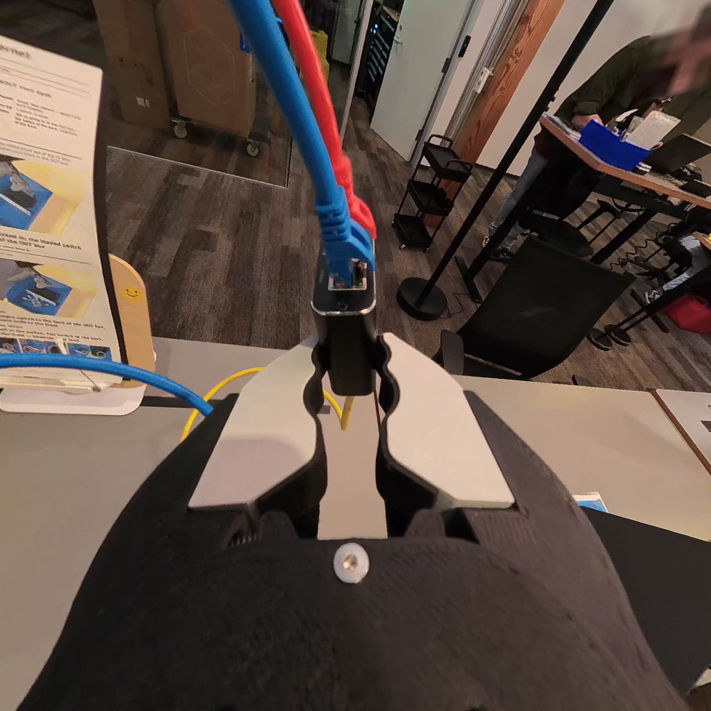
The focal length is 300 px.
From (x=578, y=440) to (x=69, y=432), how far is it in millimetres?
1328

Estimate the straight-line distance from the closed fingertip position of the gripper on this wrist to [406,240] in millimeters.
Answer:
2587

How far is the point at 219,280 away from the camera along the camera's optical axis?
5.910 feet

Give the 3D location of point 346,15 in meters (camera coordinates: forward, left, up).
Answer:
(4.200, 0.128, 4.789)

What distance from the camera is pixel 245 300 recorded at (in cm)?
177.5

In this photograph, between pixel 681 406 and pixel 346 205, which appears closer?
pixel 346 205

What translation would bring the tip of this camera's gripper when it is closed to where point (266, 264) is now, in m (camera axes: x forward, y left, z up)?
(1.852, 0.598, 0.602)

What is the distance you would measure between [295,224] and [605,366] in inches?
107.26

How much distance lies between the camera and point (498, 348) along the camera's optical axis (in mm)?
1288

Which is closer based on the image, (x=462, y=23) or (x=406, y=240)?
(x=406, y=240)

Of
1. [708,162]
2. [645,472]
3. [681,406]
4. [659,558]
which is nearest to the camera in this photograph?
[659,558]

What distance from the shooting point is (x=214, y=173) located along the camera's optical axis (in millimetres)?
2439

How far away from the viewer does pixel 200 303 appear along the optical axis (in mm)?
1668

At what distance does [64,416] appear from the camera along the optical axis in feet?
1.878

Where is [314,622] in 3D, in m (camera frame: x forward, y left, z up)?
(0.044, 0.006, -0.039)

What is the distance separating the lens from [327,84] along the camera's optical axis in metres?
4.688

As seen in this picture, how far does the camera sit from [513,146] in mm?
1401

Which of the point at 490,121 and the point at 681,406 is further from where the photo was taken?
the point at 490,121

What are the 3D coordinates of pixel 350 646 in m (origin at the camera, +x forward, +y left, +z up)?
(0.042, 0.001, -0.041)

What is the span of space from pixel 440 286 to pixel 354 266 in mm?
2475

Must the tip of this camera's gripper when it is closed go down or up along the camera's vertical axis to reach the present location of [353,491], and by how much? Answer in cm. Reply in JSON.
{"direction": "down", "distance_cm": 30.5}

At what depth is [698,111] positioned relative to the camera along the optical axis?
1800 mm

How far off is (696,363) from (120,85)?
5.620 m

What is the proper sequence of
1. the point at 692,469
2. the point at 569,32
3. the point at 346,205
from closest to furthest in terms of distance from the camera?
the point at 346,205
the point at 692,469
the point at 569,32

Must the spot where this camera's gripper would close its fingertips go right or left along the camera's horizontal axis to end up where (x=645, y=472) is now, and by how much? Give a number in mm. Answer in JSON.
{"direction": "right", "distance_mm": 942}

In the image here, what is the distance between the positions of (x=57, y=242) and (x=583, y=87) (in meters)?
3.002

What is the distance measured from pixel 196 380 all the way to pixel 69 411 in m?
0.222
